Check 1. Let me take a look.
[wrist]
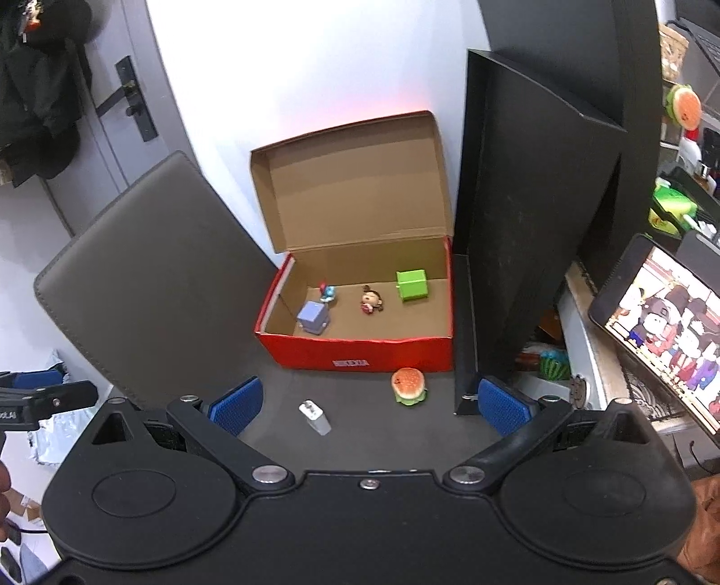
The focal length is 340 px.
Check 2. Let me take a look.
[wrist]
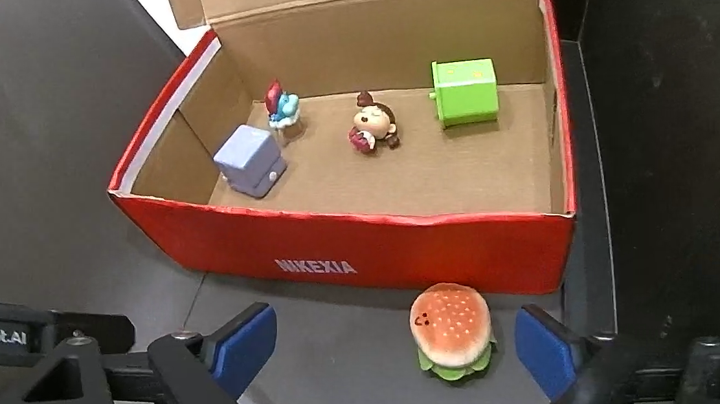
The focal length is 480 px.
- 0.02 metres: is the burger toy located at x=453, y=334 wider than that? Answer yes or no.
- Yes.
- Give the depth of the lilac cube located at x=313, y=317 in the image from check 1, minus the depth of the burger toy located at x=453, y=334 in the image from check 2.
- 0.318 metres.
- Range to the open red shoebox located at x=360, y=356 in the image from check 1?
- Approx. 0.491 metres.
